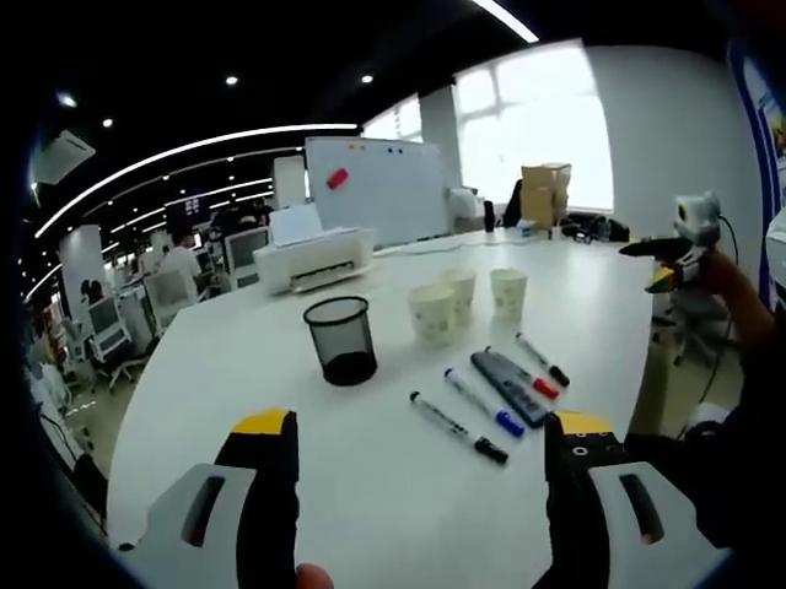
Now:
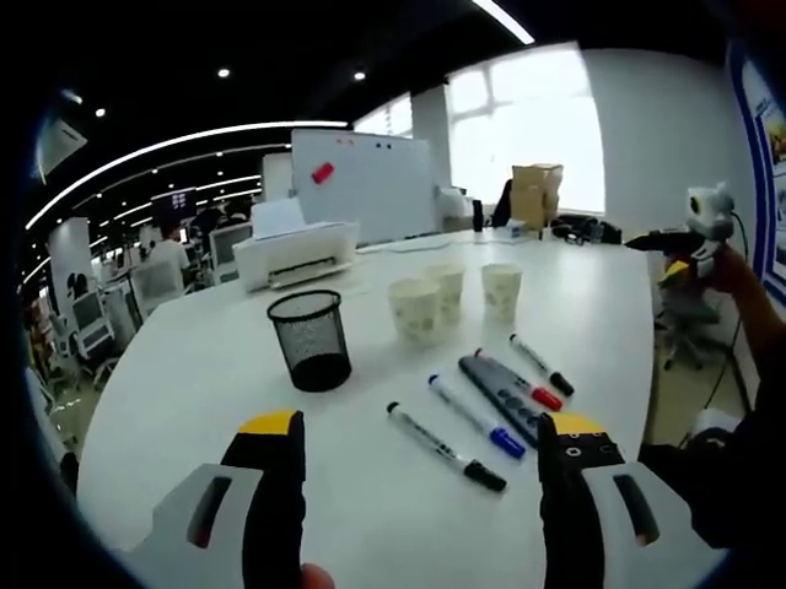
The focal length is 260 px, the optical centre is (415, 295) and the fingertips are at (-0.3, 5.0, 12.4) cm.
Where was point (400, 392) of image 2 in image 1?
[421, 384]
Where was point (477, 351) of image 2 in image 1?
[486, 348]
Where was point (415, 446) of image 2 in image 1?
[434, 428]
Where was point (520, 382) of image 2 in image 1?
[523, 374]
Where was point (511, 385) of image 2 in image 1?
[515, 377]
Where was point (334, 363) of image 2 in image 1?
[362, 360]
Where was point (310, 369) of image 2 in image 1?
[341, 365]
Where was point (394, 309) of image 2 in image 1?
[414, 313]
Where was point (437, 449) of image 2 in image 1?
[452, 429]
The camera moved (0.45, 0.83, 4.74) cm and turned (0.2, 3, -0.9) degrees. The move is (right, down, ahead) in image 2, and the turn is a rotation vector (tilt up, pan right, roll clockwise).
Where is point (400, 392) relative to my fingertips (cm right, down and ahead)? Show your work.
In image 1: (421, 384)
Lens distortion: small
Corrected for the turn = (421, 384) rotated by (-0.2, -3, 0.9) degrees = (406, 385)
Parallax in y = 385 - 392 = -7 px, too small to triangulate
Depth by eye: about 26.9 cm
Right of the camera: about -1.6 cm
Down from the camera: about 10.7 cm
From the fingertips = (right, down, depth) - fingertips = (-1.6, 10.7, 26.9) - (-0.3, 5.0, 12.4) = (-1.3, 5.7, 14.5) cm
Between the fingers? no
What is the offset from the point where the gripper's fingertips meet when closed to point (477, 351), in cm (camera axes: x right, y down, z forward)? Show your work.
In image 1: (486, 348)
Lens distortion: small
Corrected for the turn = (486, 348) rotated by (-0.2, -3, 0.9) degrees = (471, 349)
Parallax in x = 471 - 477 = -6 px, too small to triangulate
Depth by eye: about 31.5 cm
Right of the camera: about 7.7 cm
Down from the camera: about 7.1 cm
From the fingertips = (right, down, depth) - fingertips = (7.7, 7.1, 31.5) - (-0.3, 5.0, 12.4) = (8.0, 2.1, 19.1) cm
Between the fingers? no
